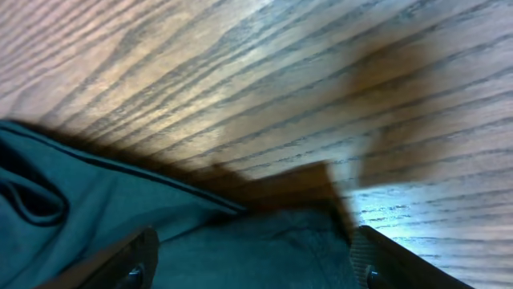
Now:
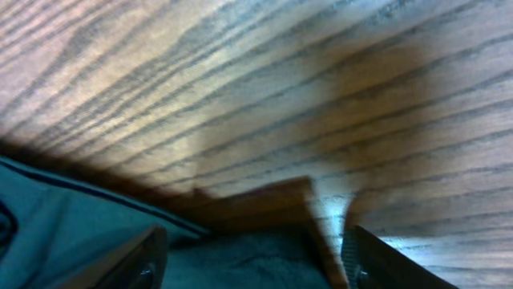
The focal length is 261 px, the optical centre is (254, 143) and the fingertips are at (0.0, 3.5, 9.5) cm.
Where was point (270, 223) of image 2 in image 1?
[300, 201]
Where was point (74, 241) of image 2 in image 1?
[120, 219]
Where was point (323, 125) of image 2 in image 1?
[349, 113]
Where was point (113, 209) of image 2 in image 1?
[158, 189]
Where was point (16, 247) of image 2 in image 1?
[71, 224]
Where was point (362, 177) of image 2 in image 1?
[384, 159]
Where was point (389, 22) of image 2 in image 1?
[411, 21]
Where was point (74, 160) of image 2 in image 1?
[121, 148]
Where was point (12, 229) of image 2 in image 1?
[66, 208]
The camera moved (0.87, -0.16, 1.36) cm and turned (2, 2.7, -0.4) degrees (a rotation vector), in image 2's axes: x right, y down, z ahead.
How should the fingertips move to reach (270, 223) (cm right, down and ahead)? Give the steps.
Match in image 1: (300, 201)
Lens distortion: small
Corrected for the turn = (300, 201) rotated by (-2, -2.7, 0.4) degrees = (287, 210)
Shift in x = 287 - 270 = 17 px
Pixels from centre = 287 - 254 = 33 px
Depth = (focal length * move right - pixels from centre * move ahead) / shift = (261 * 0.87 - 33 * 1.36) / 17 = (227.07 - 44.88) / 17 = 182.19 / 17 = 10.7 cm
Right of the camera = (x - centre x) * depth / focal length = (270 - 254) * 10.7 / 261 = 0.7 cm
Down from the camera = (y - centre y) * depth / focal length = (223 - 143) * 10.7 / 261 = 3.3 cm
From the fingertips = (right, down, depth) - fingertips = (0.7, 3.3, 10.7) - (0.0, 3.5, 9.5) = (0.7, -0.2, 1.2) cm
Between the fingers? maybe
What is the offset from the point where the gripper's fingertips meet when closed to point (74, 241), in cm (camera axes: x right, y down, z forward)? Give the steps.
Match in image 1: (120, 219)
Lens distortion: small
Corrected for the turn = (120, 219) rotated by (-2, -2.7, 0.4) degrees = (102, 230)
Shift in x = 102 - 74 = 28 px
Pixels from centre = 102 - 254 = -152 px
Depth = (focal length * move right - pixels from centre * move ahead) / shift = (261 * 0.87 - (-152) * 1.36) / 28 = (227.07 - (-206.72)) / 28 = 433.79 / 28 = 15.5 cm
Right of the camera = (x - centre x) * depth / focal length = (74 - 254) * 15.5 / 261 = -10.7 cm
Down from the camera = (y - centre y) * depth / focal length = (241 - 143) * 15.5 / 261 = 5.8 cm
From the fingertips = (right, down, depth) - fingertips = (-10.7, 5.8, 15.5) - (0.0, 3.5, 9.5) = (-10.7, 2.3, 6.0) cm
Between the fingers? no
